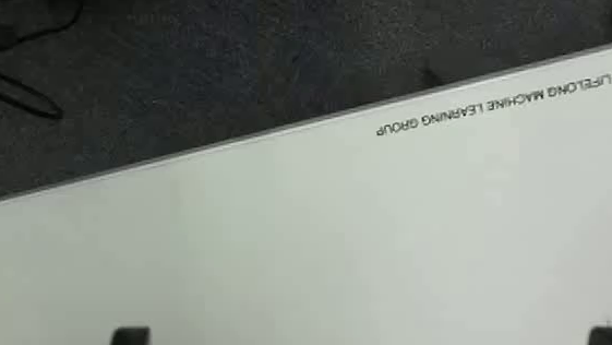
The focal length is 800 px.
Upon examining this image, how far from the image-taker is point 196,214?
0.608 meters

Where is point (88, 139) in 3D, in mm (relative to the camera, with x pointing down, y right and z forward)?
(-60, -388, 1407)

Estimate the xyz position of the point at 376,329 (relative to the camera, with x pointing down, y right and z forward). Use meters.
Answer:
(0.122, 0.054, 0.625)

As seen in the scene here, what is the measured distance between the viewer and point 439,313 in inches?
24.45

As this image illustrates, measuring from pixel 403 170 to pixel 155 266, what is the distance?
0.665 feet

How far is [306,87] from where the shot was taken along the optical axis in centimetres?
138.5

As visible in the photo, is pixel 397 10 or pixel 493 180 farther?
pixel 397 10

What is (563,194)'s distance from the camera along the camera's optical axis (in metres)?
0.600

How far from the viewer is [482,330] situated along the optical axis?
0.624 meters

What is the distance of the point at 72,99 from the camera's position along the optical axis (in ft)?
4.566

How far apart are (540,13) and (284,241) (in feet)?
2.936

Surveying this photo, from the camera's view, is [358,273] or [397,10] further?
[397,10]

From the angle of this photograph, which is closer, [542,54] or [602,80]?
[602,80]

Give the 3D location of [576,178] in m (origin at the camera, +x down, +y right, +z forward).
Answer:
(0.006, 0.189, 0.597)

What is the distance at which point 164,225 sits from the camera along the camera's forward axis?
61.0 centimetres

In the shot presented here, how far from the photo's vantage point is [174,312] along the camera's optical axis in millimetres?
625

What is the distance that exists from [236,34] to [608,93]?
867 millimetres

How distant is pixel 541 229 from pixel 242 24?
0.858 meters

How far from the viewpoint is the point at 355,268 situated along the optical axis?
614 mm

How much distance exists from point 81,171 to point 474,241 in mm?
970

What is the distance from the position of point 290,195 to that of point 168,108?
833mm
